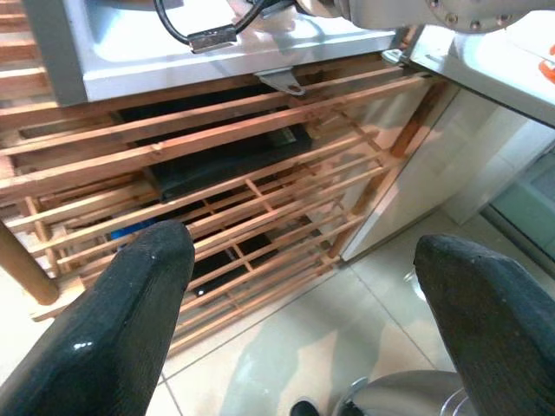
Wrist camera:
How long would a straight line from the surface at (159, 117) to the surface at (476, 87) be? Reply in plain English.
The distance from the surface at (159, 117) to the surface at (476, 87) is 37.2 centimetres.
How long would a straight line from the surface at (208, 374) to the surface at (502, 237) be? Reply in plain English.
The distance from the surface at (208, 374) to the surface at (502, 237) is 115.3 centimetres.
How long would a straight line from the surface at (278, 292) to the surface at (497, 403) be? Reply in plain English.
The distance from the surface at (278, 292) to the surface at (497, 403) is 85.1 centimetres.
